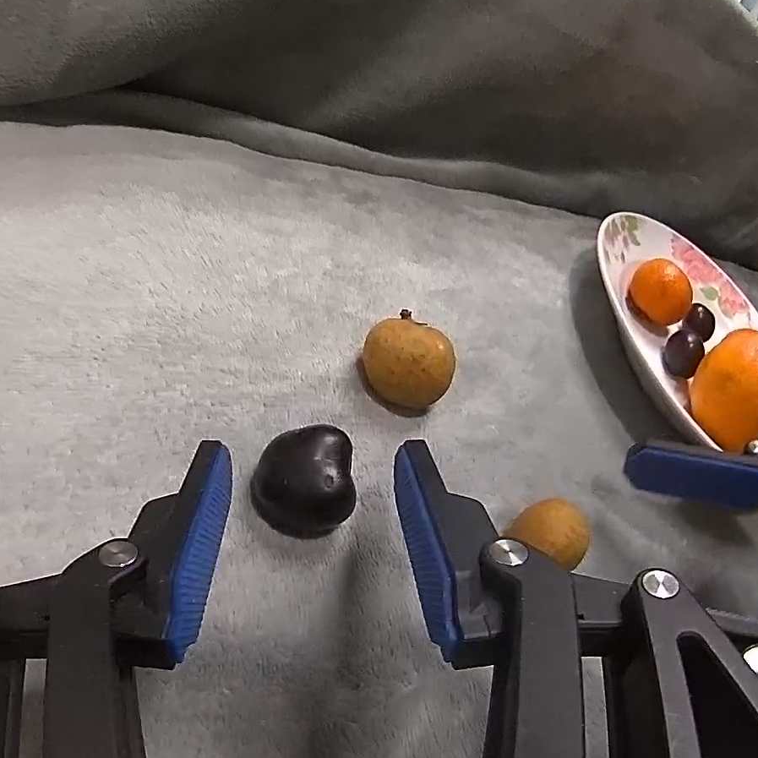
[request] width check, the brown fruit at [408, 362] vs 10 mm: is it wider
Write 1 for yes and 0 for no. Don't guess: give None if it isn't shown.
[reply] 1
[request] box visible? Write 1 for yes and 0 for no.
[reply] 0
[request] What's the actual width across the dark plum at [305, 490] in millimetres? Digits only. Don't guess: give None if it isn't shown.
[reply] 26
